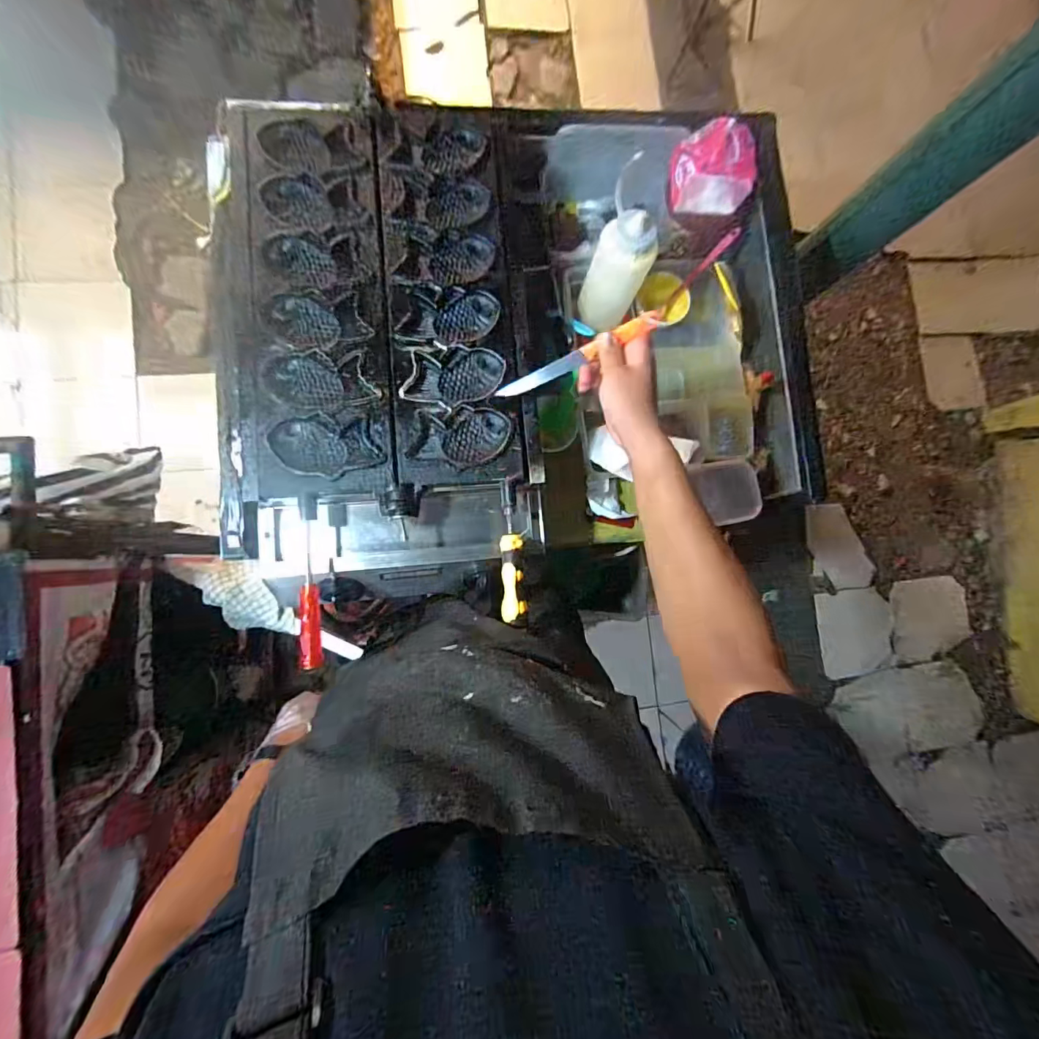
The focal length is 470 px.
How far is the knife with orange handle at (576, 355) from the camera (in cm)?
53.8
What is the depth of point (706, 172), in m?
0.647
